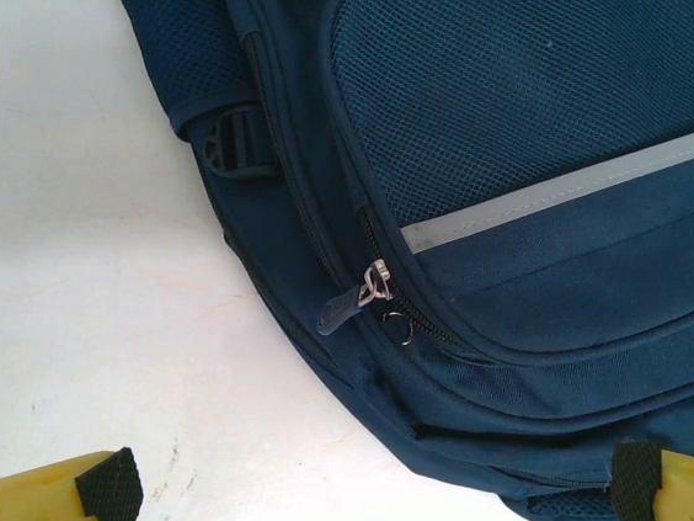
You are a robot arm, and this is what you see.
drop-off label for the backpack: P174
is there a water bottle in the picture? no, there's no water bottle in view.
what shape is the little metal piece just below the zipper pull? a round ring
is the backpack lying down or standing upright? lying down
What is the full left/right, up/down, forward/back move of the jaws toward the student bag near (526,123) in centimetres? 5.5 centimetres right, 5.3 centimetres up and 11.2 centimetres forward.
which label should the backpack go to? the backpack should go to P174.
